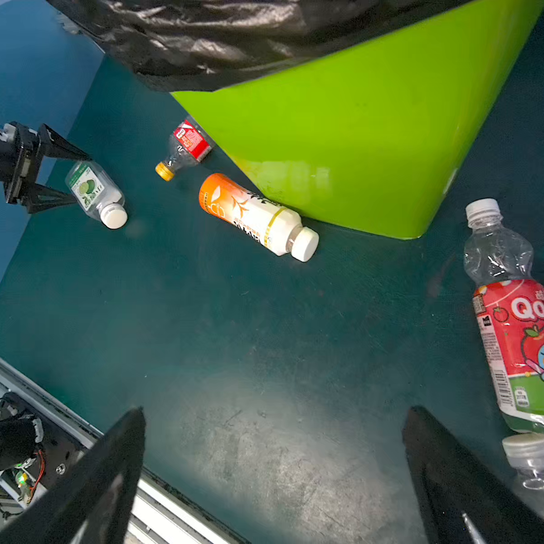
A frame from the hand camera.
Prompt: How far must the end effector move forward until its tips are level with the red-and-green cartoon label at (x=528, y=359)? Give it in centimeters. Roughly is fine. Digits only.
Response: 14

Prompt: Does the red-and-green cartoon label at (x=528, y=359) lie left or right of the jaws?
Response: right

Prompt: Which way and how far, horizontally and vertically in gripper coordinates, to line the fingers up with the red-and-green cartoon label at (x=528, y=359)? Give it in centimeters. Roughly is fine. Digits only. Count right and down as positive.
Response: [23, 11]

